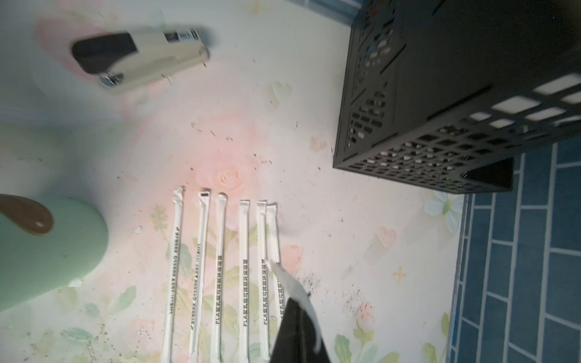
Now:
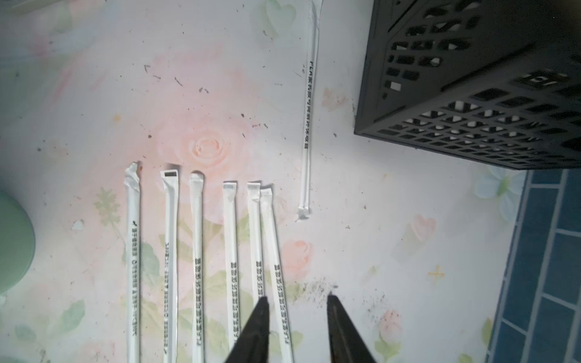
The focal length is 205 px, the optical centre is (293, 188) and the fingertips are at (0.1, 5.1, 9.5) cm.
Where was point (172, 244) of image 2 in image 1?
[202, 245]
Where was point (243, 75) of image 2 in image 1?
[256, 129]
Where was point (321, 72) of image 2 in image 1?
[308, 126]
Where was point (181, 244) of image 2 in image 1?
[208, 245]
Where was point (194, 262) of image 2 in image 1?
[216, 258]
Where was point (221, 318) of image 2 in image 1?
[234, 304]
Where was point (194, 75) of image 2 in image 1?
[223, 129]
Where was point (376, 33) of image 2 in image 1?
[347, 101]
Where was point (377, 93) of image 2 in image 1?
[345, 141]
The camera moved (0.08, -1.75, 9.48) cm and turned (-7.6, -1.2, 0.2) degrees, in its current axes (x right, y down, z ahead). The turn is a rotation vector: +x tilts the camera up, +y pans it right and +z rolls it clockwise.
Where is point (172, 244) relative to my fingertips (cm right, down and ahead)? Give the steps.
Same point in image 1: (202, 245)
Lens distortion: small
Without the rotation = (202, 245) rotated by (7.6, 1.2, -0.2) degrees = (210, 217)
Parallax in x = 210 − 172 = 38 px
Pixels from centre = 210 − 293 = -83 px
Depth = (focal length × move right − pixels from centre × move ahead) ÷ parallax = (205 × 0.08 − (-83) × 9.48) ÷ 38 = (16.4 − (-786.84)) ÷ 38 = 803.24 ÷ 38 = 21.1 cm
Right of the camera ≈ -12.5 cm
Down from the camera ≈ 5.4 cm
From the fingertips = (right, down, depth) − fingertips = (-12.5, 5.4, 21.1) − (0.1, 5.1, 9.5) = (-12.6, 0.3, 11.6) cm
If I closed now, would that point be between the fingertips? no
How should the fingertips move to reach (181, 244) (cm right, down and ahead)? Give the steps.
Same point in image 1: (208, 245)
Lens distortion: small
Without the rotation = (208, 245) rotated by (7.6, 1.2, -0.2) degrees = (215, 217)
Parallax in x = 215 − 181 = 34 px
Pixels from centre = 215 − 293 = -78 px
Depth = (focal length × move right − pixels from centre × move ahead) ÷ parallax = (205 × 0.08 − (-78) × 9.48) ÷ 34 = (16.4 − (-739.44)) ÷ 34 = 755.84 ÷ 34 = 22.2 cm
Right of the camera ≈ -12.1 cm
Down from the camera ≈ 5.7 cm
From the fingertips = (right, down, depth) − fingertips = (-12.1, 5.7, 22.2) − (0.1, 5.1, 9.5) = (-12.2, 0.6, 12.7) cm
If I closed now, would that point be between the fingertips? no
